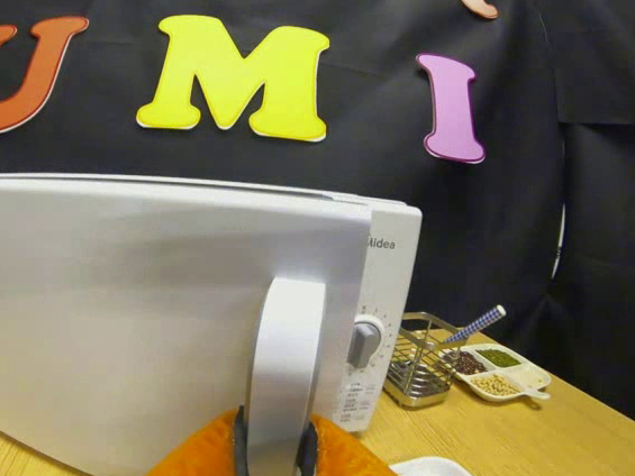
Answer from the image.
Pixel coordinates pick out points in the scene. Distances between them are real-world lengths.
- point [360, 92] ↔ point [302, 313] distance: 0.698 m
- nearest pick (point [302, 313], point [360, 92]): Point [302, 313]
- camera-to-point [32, 294] distance: 0.117 m
- est. distance point [51, 433] to point [119, 82]: 0.642 m
- sensor-to-point [210, 31] distance: 0.582 m
- closer to viewer point [237, 465] vs point [119, 82]: Point [237, 465]
